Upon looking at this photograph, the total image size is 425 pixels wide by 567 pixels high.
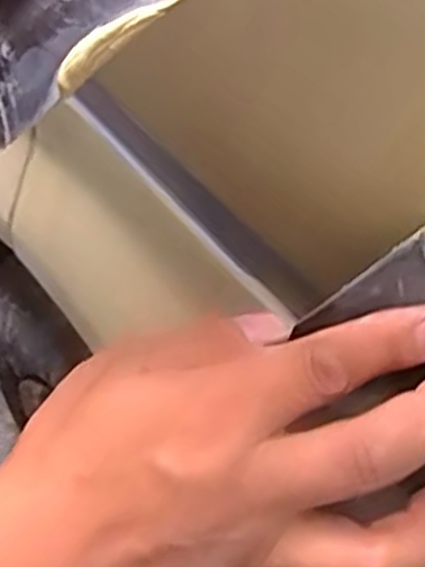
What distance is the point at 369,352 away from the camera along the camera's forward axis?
0.848 feet

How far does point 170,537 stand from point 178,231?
0.20 meters

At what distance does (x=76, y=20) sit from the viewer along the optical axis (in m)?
0.21

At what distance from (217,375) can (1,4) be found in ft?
0.43

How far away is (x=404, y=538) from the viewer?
0.864 ft

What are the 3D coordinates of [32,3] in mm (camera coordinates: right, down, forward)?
(-51, -80, 220)

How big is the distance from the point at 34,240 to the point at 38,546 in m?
0.32

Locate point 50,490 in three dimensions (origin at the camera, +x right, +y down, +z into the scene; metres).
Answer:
(-0.049, 0.062, 0.251)

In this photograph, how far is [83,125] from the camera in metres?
0.45

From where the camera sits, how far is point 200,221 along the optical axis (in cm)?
40.5

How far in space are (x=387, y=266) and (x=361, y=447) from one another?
6.1 centimetres

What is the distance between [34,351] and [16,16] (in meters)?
0.54

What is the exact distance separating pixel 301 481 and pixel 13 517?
0.287 feet

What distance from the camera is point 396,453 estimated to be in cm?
24.5

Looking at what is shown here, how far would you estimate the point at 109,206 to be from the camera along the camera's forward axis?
46.9 cm

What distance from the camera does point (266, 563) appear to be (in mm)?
259

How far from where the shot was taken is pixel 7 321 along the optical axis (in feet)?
2.57

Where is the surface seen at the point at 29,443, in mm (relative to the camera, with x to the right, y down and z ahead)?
(-59, 51, 263)
